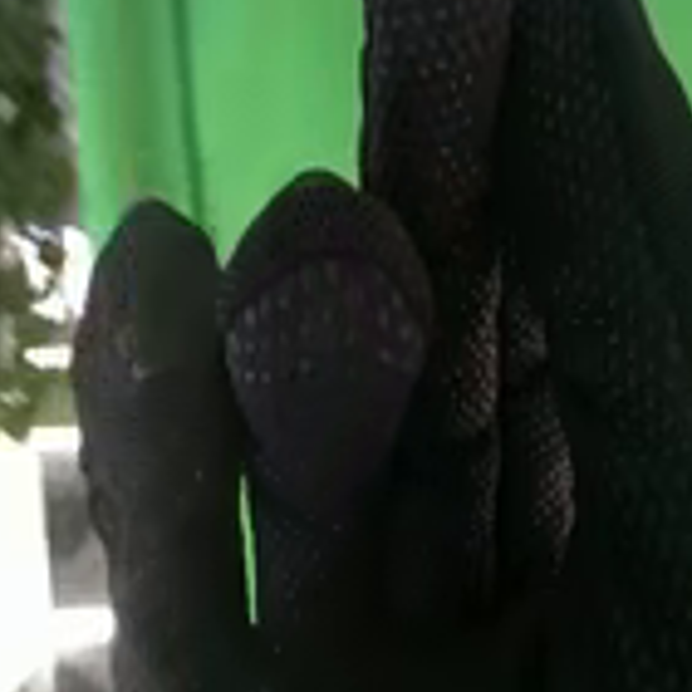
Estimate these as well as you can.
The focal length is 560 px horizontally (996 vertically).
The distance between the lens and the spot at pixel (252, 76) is 1150 mm.
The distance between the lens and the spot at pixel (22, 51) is 2610 mm.
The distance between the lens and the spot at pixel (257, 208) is 1185 mm.
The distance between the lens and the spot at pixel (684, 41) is 992 mm.
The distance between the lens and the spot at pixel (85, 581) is 3477 mm.
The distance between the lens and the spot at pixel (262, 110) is 1156 mm.
